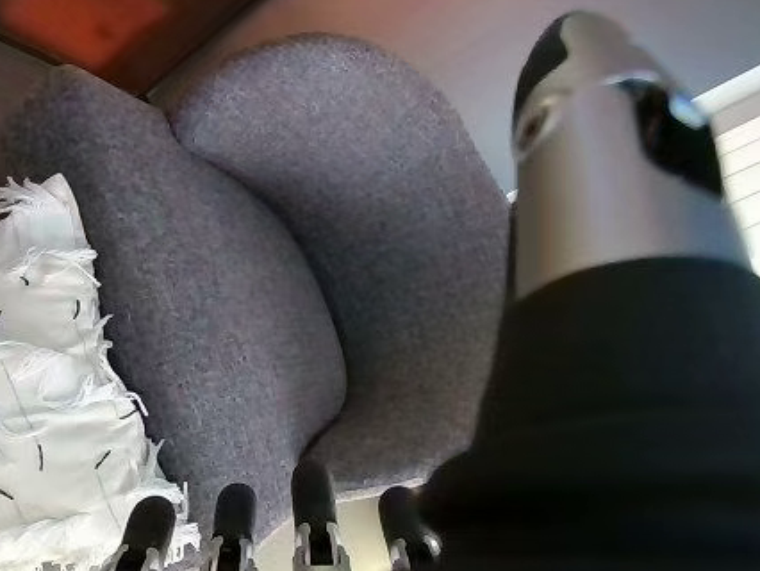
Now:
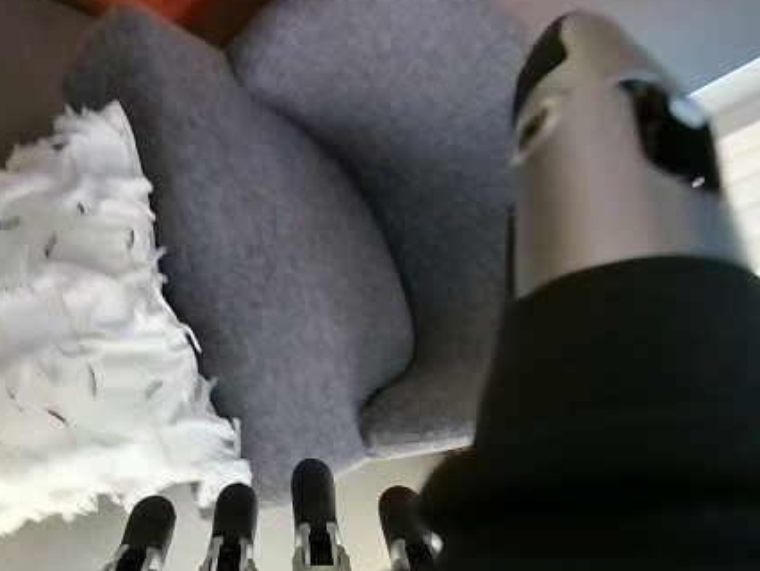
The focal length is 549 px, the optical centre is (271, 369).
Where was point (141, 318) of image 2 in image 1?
[89, 389]
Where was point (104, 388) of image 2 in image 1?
[52, 462]
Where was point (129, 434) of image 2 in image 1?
[77, 506]
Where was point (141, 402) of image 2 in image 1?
[90, 473]
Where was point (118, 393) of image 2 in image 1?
[66, 466]
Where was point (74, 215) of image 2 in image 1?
[18, 288]
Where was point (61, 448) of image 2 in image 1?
[7, 523]
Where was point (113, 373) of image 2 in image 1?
[61, 447]
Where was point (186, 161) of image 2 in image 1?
[130, 228]
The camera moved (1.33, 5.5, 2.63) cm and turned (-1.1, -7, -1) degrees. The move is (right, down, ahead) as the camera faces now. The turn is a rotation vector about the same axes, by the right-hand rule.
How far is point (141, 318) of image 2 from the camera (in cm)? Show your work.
Same point in image 1: (89, 389)
Lens distortion: small
With the camera's turn undone = (89, 389) rotated by (1.1, 7, 1) degrees = (161, 375)
Disparity in y = 375 − 318 = 57 px
Pixels from centre = 375 − 369 = 6 px
Depth = (focal length × move down − pixels from centre × move ahead) ÷ disparity = (549 × 5.5 − 6 × 2.63) ÷ 57 = (3019.5 − 15.78) ÷ 57 = 3003.72 ÷ 57 = 52.7 cm
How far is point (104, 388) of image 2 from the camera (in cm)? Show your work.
Same point in image 1: (52, 462)
Lens distortion: small
With the camera's turn undone = (52, 462) rotated by (1.1, 7, 1) degrees = (126, 445)
Disparity in y = 445 − 388 = 57 px
Pixels from centre = 445 − 369 = 76 px
Depth = (focal length × move down − pixels from centre × move ahead) ÷ disparity = (549 × 5.5 − 76 × 2.63) ÷ 57 = (3019.5 − 199.88) ÷ 57 = 2819.62 ÷ 57 = 49.5 cm
